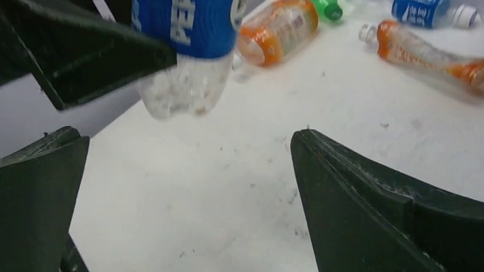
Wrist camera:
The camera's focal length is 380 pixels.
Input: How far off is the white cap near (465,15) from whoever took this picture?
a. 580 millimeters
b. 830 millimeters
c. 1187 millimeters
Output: a. 580 millimeters
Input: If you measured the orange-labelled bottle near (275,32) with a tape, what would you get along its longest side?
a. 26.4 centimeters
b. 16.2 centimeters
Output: b. 16.2 centimeters
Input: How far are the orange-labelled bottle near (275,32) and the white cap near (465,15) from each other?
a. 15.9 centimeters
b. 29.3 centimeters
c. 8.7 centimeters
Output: b. 29.3 centimeters
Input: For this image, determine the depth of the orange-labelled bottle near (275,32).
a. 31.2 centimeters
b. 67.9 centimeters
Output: b. 67.9 centimeters
